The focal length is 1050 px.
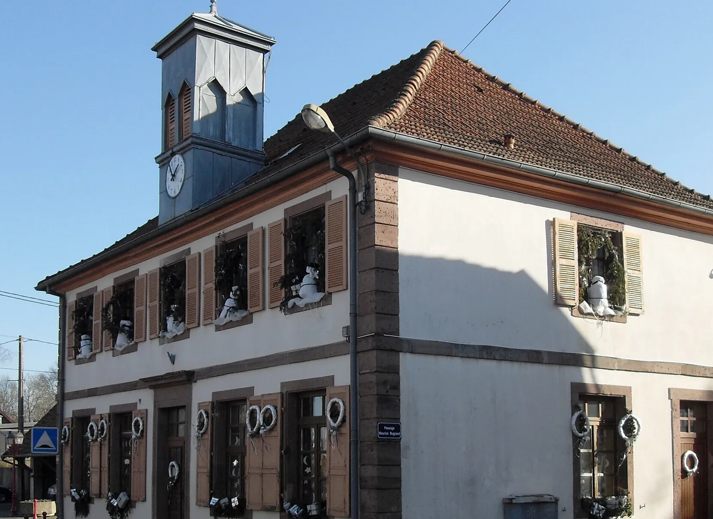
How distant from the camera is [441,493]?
13520mm

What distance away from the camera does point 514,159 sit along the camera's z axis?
14853 millimetres

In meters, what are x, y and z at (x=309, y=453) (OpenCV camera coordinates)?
(-0.66, 2.74, 14.73)

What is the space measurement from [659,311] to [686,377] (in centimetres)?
119

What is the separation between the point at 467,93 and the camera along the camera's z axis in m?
17.4

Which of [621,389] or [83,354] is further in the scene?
[83,354]

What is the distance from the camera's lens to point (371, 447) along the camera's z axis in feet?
42.8

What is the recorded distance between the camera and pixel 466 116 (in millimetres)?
16066

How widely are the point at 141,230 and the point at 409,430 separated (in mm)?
11464

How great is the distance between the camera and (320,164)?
14.6 meters

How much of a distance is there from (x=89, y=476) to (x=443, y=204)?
11.4 m

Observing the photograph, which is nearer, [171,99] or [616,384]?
[616,384]

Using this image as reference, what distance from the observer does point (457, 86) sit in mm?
17469

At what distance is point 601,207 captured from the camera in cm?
1624

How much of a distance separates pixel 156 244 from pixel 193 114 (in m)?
2.51

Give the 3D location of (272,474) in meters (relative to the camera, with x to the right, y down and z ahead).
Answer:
(-1.22, 3.11, 15.11)

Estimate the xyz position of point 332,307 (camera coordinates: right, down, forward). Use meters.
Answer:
(-0.33, 0.66, 14.33)

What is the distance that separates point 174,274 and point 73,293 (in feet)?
19.4

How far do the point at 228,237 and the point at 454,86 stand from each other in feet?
14.7

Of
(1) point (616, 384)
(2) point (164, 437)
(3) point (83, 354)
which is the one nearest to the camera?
(1) point (616, 384)

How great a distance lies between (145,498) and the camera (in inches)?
755

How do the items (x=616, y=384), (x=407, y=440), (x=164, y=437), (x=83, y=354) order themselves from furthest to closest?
(x=83, y=354) → (x=164, y=437) → (x=616, y=384) → (x=407, y=440)

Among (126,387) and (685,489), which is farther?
(126,387)
